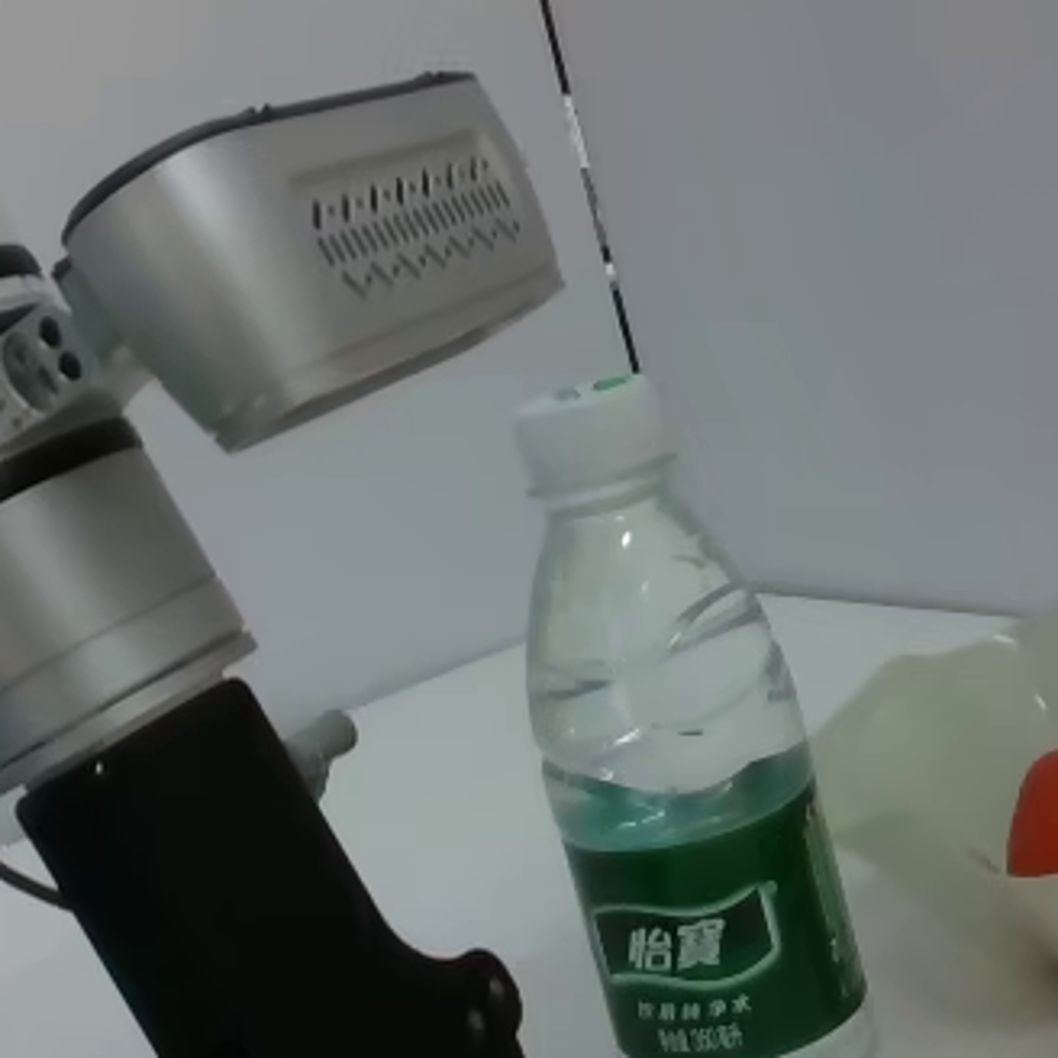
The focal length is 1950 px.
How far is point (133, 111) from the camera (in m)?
0.88
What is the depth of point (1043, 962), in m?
0.50
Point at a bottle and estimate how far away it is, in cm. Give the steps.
Position in the image: (682, 827)
Edges: (553, 810), (806, 747)
Apparent size = √((806 - 553)² + (810 - 747)²) = 261 px
Physical size ≈ 5.8 cm
Distance from the camera = focal length · physical size / apparent size = 1950 · 5.8 / 261 = 43.3 cm
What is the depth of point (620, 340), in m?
1.01
